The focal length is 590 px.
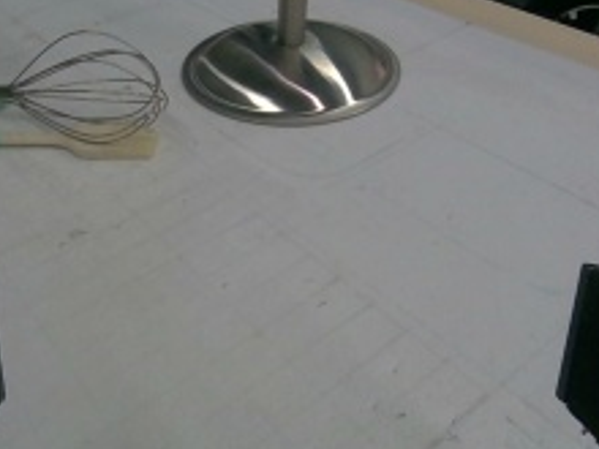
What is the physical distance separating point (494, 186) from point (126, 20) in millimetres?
317

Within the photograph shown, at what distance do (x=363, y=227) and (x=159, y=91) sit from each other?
7.02 inches

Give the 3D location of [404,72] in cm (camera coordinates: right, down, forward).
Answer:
(6.8, -10.1, 41.7)

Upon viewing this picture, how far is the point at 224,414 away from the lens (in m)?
0.215

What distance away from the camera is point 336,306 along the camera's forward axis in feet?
0.848

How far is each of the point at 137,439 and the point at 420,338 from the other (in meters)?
0.119

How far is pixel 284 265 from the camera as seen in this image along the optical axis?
0.902ft

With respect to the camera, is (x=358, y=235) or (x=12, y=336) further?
(x=358, y=235)

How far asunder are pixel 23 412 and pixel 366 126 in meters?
0.247

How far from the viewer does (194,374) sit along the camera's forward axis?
0.746 ft

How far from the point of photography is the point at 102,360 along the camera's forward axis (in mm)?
229

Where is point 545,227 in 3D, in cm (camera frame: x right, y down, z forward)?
(11.6, 0.2, 30.3)

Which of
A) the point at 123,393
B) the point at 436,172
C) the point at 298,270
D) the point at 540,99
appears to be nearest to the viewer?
the point at 123,393

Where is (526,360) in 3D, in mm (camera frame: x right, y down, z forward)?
(88, 54, 242)

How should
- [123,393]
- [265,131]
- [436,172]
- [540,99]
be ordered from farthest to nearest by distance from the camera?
1. [540,99]
2. [265,131]
3. [436,172]
4. [123,393]

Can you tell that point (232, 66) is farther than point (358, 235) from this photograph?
Yes

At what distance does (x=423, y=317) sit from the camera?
0.839ft

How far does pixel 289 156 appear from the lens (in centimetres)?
34.0

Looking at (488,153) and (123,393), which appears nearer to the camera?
(123,393)

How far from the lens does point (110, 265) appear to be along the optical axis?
0.269m

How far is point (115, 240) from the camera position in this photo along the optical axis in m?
0.282

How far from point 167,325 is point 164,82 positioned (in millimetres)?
211

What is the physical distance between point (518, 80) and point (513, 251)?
0.545 ft
